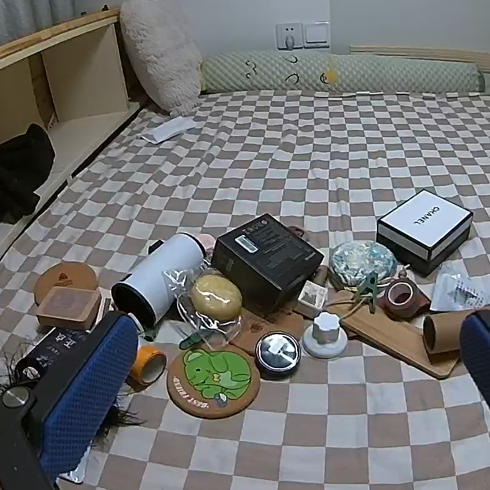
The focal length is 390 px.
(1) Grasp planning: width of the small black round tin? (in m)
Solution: 0.049 meters.
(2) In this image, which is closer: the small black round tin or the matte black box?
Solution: The small black round tin.
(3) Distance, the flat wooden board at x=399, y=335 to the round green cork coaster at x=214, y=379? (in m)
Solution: 0.208 meters.
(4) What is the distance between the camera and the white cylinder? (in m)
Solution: 0.428 meters.
